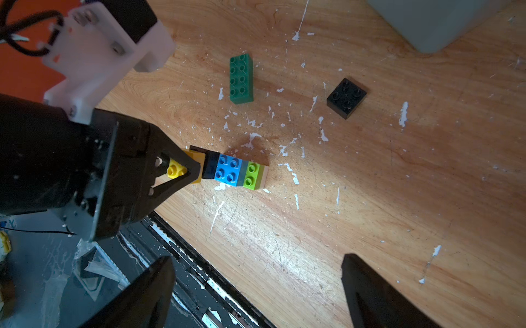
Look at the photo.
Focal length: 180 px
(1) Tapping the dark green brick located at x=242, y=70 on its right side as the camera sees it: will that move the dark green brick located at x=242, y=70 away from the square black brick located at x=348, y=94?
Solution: Yes
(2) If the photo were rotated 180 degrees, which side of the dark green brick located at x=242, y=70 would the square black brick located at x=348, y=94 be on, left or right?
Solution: Left
